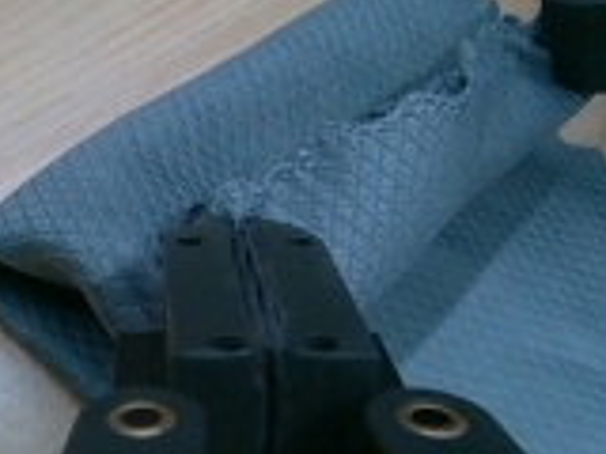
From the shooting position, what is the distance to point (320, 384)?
79 mm

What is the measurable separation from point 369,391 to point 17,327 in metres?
0.06

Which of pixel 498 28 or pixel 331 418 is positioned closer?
pixel 331 418

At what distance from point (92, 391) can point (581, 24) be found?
4.20 inches

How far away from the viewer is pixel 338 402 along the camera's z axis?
0.261ft

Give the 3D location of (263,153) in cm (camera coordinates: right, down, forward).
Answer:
(-0.7, -1.3, 14.1)

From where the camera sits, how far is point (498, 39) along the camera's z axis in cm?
16.7

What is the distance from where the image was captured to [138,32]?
174 mm

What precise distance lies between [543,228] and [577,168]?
2.1 centimetres

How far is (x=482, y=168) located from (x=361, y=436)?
90 mm

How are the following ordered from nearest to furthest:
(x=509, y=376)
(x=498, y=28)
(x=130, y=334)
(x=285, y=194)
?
(x=130, y=334), (x=285, y=194), (x=509, y=376), (x=498, y=28)

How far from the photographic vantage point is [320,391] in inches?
3.12

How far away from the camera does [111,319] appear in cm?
10.1

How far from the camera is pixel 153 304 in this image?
103 mm

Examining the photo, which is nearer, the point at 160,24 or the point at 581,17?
the point at 581,17

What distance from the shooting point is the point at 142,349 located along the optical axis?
87 mm

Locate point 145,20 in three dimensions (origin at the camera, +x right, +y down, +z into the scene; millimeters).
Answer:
(-34, -45, 177)

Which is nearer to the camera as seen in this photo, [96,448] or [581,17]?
[96,448]

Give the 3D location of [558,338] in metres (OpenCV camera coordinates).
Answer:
(0.045, 0.020, 0.158)

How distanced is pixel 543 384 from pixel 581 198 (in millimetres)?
50

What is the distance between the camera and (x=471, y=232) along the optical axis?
17.1cm

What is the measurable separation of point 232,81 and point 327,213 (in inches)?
1.67

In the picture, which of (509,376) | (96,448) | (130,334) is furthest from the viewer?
(509,376)
